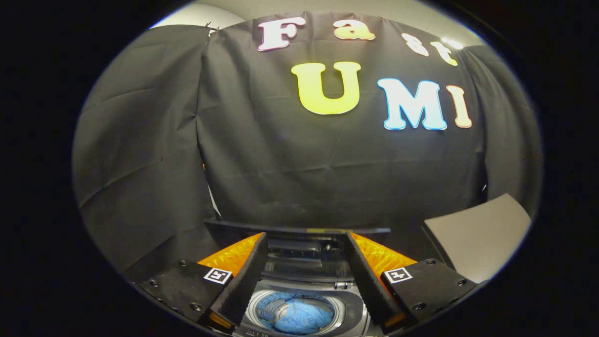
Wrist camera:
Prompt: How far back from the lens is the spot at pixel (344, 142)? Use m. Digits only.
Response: 0.711

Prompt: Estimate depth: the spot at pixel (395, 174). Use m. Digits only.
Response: 0.700

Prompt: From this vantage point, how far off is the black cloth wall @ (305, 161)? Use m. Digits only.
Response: 0.728

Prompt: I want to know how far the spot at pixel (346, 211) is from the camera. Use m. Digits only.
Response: 0.755

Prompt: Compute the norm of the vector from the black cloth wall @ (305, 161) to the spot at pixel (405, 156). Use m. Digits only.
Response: 0.495

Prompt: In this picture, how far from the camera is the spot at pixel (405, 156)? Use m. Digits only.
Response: 0.674

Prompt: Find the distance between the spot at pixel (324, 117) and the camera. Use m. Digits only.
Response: 0.698

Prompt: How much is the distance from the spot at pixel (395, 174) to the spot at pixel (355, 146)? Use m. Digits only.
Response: 0.263

